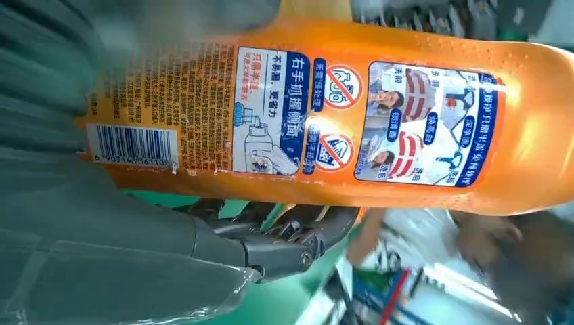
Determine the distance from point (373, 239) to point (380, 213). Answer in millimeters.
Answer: roughly 88 mm
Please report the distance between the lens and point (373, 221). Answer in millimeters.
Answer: The depth is 962 mm.
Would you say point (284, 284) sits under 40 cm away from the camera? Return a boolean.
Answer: False
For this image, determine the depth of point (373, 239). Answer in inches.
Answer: Looks like 37.6 in.
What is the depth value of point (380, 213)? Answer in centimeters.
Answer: It's about 97.1 cm away.
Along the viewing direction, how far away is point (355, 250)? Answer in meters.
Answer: Roughly 0.955 m.
